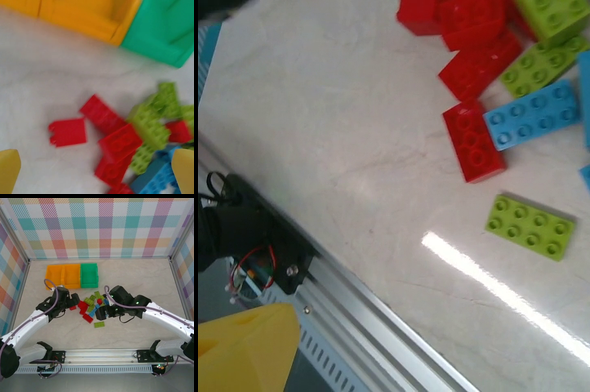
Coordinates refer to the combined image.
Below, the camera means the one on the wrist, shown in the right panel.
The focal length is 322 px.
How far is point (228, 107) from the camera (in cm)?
47.0
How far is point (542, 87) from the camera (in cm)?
24.3
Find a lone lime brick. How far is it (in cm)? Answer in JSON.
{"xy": [530, 227], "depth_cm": 24.7}
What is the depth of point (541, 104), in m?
0.226
